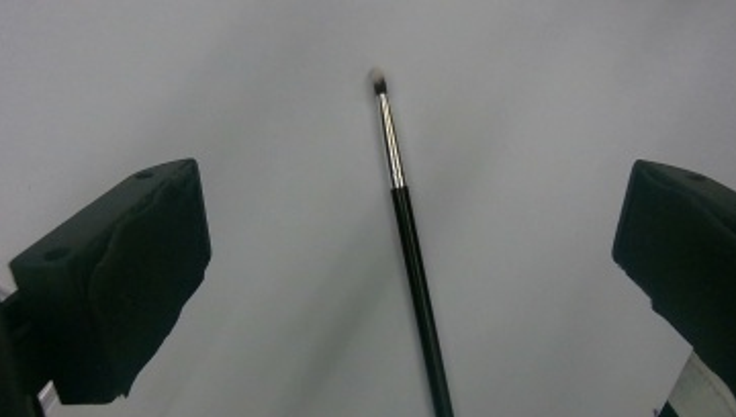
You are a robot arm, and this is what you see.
What's the distance to the thin makeup brush at pixel (420, 297) from the camera position? 185mm.
How far into the scene is the spot at (131, 111), counting from the camera? 192mm.
Any idea how far the thin makeup brush at pixel (420, 297) is from the spot at (328, 64)? 110mm.
